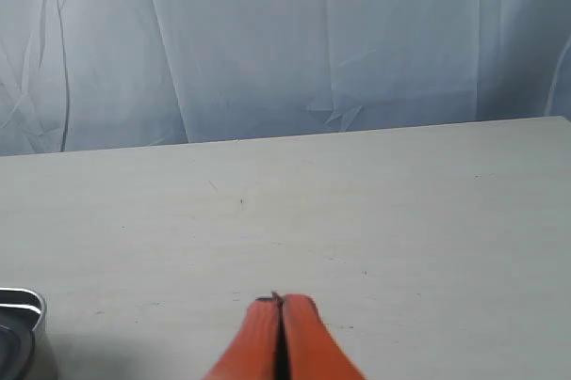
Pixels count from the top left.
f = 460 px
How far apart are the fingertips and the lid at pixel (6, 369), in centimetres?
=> 24.1
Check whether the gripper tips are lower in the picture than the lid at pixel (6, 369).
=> no
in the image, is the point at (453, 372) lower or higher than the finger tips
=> lower
